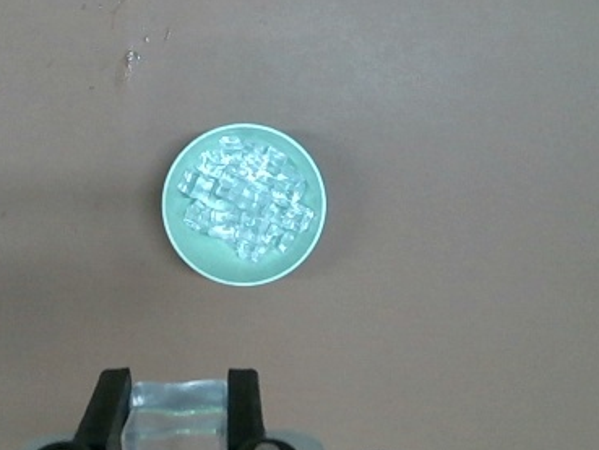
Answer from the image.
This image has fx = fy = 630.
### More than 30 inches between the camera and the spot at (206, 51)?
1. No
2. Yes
1

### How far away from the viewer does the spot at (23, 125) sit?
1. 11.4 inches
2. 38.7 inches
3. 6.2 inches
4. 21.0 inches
4

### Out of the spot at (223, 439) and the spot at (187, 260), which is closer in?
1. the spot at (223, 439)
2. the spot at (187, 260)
1

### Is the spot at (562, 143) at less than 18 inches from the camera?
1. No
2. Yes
1

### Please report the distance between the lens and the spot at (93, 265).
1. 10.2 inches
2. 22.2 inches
2

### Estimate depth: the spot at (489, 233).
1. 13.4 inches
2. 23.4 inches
2

